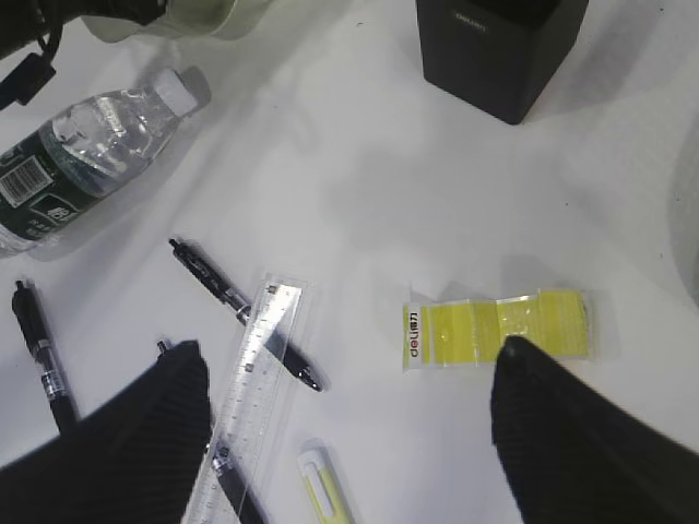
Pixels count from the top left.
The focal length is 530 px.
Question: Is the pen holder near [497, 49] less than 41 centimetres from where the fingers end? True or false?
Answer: true

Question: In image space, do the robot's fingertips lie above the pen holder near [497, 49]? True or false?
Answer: false

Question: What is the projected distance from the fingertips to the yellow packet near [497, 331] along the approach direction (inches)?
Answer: 6.5 inches

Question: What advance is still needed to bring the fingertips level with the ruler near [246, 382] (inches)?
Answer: 6.8 inches

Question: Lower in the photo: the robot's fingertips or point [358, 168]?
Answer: the robot's fingertips

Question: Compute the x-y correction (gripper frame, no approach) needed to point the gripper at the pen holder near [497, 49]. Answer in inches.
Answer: 3.3 inches right; 1.9 inches up

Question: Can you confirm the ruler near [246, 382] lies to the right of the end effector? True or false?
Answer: false

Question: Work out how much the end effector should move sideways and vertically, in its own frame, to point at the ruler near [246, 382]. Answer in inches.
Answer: 2.4 inches left; 5.8 inches down

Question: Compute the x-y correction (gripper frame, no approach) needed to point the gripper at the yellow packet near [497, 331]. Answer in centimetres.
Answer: 9.2 centimetres right; 10.7 centimetres down

